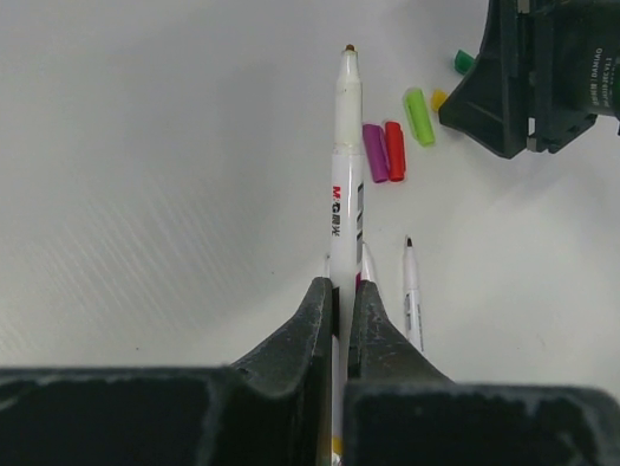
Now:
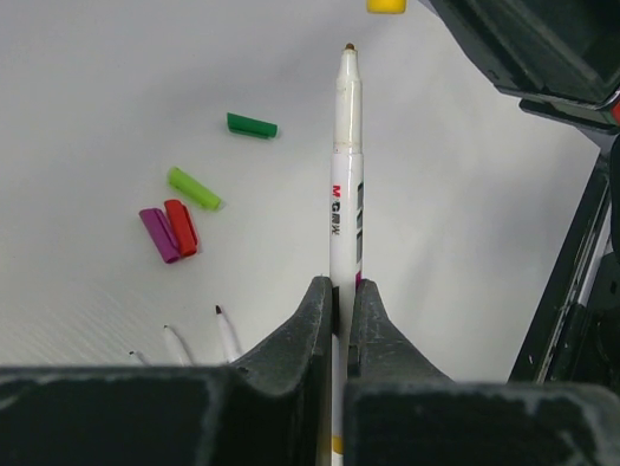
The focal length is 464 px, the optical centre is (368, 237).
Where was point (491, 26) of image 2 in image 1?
moved
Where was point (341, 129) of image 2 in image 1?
moved
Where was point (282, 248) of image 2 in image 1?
[477, 203]
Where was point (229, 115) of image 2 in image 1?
[462, 53]
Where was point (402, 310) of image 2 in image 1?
[568, 301]
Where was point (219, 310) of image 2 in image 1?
[410, 243]
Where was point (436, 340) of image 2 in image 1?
[591, 341]
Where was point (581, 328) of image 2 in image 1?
out of view
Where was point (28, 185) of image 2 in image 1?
[275, 68]
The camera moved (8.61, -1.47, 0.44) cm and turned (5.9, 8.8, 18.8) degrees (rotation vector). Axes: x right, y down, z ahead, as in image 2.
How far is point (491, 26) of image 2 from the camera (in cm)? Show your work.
Same point in image 1: it moved, so can't triangulate
Depth by eye ≈ 13.2 cm
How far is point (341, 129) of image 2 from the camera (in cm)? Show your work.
Same point in image 1: it moved, so can't triangulate
Depth by eye ≈ 13.4 cm
